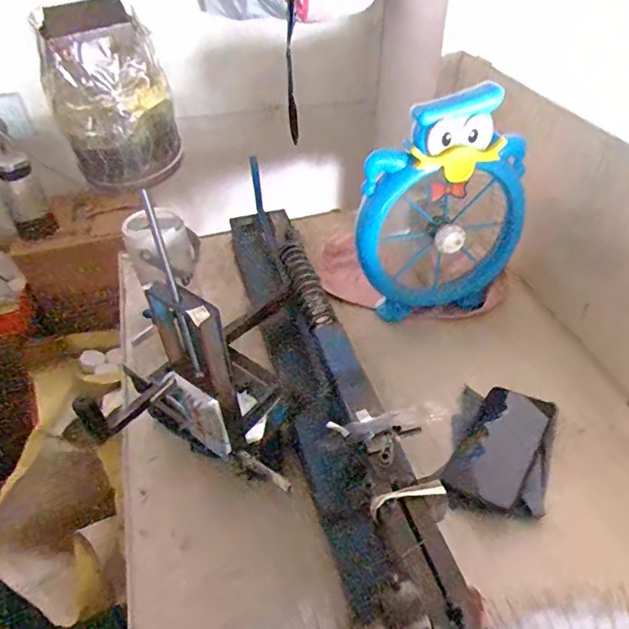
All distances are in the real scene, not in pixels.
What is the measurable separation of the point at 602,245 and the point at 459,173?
20.9cm

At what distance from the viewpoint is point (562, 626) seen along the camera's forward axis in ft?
1.26

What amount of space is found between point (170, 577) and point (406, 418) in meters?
0.29

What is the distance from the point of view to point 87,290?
1.22 m

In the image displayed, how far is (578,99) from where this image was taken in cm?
142.3

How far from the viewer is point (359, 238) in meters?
0.67

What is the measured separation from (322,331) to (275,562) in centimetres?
23.6

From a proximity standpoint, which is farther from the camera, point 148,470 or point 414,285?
point 414,285

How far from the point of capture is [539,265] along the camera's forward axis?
72.6cm

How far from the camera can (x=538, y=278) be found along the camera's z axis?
0.73 metres

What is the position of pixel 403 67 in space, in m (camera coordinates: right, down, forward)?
(0.208, -0.575, 1.174)

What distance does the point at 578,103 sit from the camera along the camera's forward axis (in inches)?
56.33

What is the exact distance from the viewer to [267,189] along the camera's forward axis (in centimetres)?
136.8

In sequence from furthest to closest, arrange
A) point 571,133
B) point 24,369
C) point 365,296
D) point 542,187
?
point 24,369
point 365,296
point 542,187
point 571,133

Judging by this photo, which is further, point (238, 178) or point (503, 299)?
point (238, 178)

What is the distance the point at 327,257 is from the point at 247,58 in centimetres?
61.4

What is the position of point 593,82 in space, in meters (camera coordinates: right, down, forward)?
(0.774, -0.643, 1.396)

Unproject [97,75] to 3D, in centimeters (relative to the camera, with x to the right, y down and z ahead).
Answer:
(-10.5, -11.6, 24.6)

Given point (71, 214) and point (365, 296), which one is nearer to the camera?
point (365, 296)

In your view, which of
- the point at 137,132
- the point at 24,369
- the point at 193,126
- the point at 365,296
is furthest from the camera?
the point at 193,126

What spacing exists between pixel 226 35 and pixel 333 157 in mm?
399

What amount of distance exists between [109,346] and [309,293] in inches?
28.93

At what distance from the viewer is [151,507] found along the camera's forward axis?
21.80 inches
